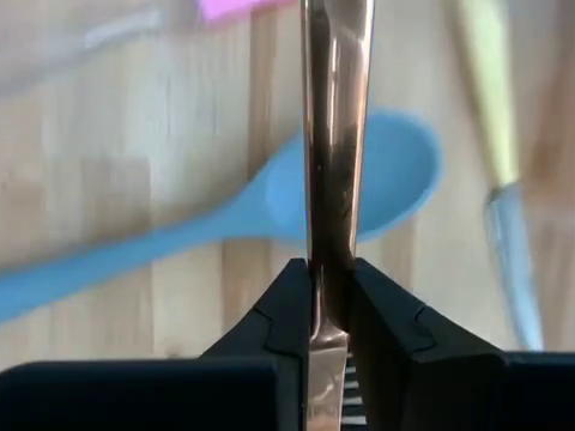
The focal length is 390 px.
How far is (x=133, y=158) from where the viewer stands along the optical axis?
0.562 ft

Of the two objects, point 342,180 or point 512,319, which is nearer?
point 342,180

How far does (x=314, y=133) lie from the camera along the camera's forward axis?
8.7cm

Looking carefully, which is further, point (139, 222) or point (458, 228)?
point (458, 228)

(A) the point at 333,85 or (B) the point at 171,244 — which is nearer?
(A) the point at 333,85

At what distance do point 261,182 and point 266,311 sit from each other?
97mm

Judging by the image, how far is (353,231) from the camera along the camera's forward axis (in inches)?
3.76

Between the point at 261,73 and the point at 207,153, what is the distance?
0.044 m

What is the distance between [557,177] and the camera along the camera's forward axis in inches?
8.38

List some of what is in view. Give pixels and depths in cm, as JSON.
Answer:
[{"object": "blue spoon", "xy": [191, 228], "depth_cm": 16.7}, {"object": "thin copper-coloured utensil", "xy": [333, 143], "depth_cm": 8.7}]

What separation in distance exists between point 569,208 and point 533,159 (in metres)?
0.038

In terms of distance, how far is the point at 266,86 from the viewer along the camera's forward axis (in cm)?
17.8

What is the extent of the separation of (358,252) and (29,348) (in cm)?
15.6

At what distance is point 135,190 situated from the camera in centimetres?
17.3

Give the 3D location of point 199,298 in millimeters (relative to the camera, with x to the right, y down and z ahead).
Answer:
(-41, 39, 183)

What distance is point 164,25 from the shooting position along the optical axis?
0.168 m

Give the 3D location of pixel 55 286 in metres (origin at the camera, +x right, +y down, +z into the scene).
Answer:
(-0.095, 0.029, 0.161)

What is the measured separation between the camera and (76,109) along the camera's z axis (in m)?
0.165
